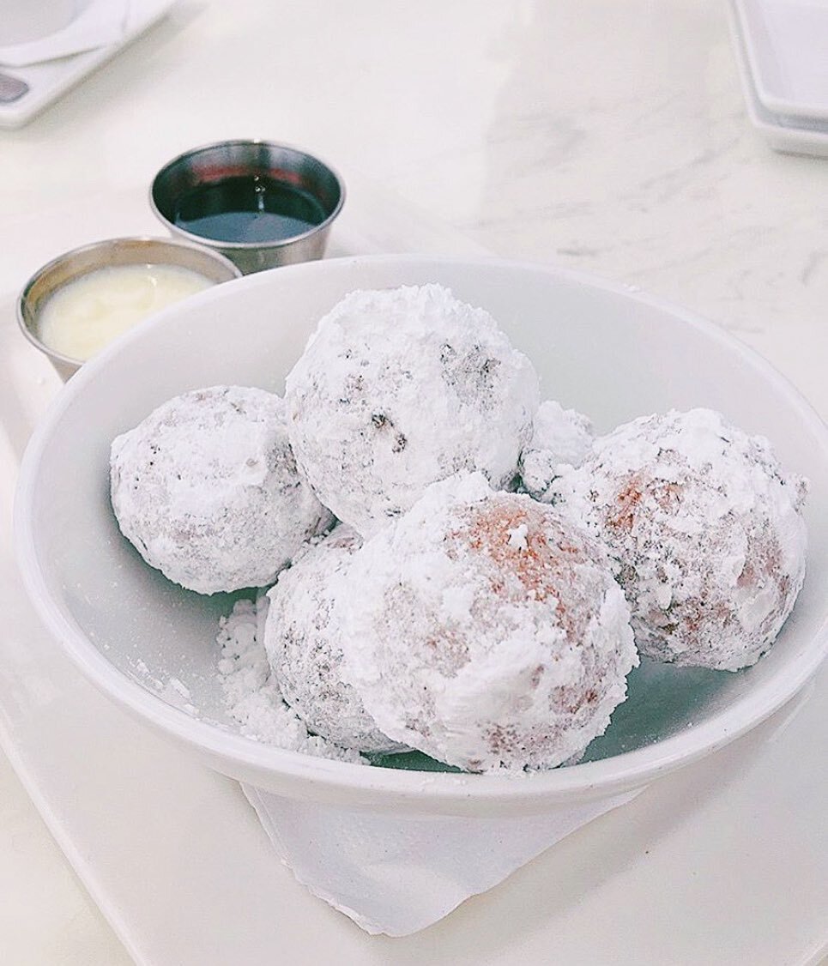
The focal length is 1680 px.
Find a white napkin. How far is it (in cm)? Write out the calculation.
Position in the image: (407, 854)
Endpoints: (282, 860), (638, 790)
Size in the image = √((638 - 282)² + (860 - 790)²) = 363 px
Actual size ≈ 7.4 cm
Distance = focal length · actual size / size in the image = 1680 · 7.4 / 363 = 34.2 cm
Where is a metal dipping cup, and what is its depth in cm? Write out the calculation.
Position in the image: (106, 260)
Endpoints: (17, 312), (216, 252)
Size in the image = √((216 - 17)² + (312 - 252)²) = 208 px
Actual size ≈ 5.8 cm
Distance = focal length · actual size / size in the image = 1680 · 5.8 / 208 = 46.8 cm
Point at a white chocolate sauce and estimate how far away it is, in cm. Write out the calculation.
Position in the image: (110, 305)
Endpoints: (39, 335), (197, 273)
Size in the image = √((197 - 39)² + (335 - 273)²) = 170 px
Actual size ≈ 4.7 cm
Distance = focal length · actual size / size in the image = 1680 · 4.7 / 170 = 46.4 cm
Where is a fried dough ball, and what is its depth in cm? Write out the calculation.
Position in the image: (487, 630)
Endpoints: (377, 534), (600, 731)
Size in the image = √((600 - 377)² + (731 - 534)²) = 298 px
Actual size ≈ 5.4 cm
Distance = focal length · actual size / size in the image = 1680 · 5.4 / 298 = 30.4 cm
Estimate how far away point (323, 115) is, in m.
0.621
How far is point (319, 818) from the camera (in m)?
0.347
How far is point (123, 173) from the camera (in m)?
0.571
